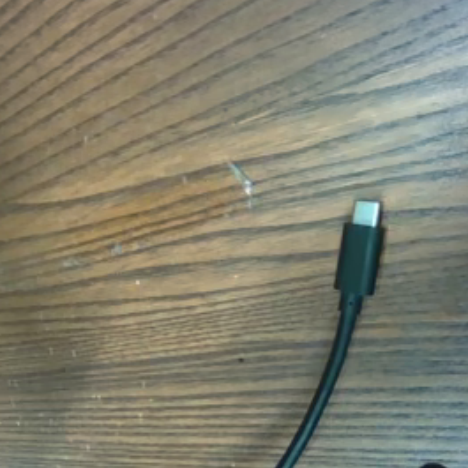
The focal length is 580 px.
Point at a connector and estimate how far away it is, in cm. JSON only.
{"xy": [361, 241], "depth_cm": 16.3}
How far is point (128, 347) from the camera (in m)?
0.22
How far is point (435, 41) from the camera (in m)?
0.15
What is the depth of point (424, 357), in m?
0.17
